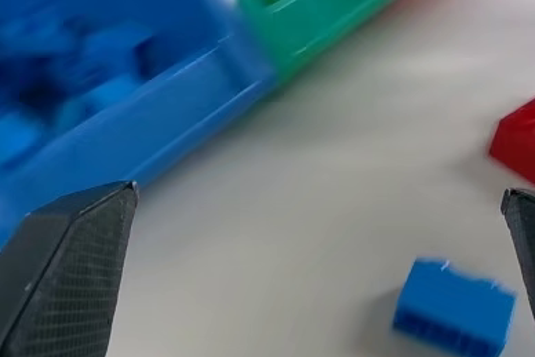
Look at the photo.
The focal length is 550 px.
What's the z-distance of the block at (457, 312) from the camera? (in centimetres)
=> That's 16.1cm.
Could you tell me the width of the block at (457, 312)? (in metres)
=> 0.032m
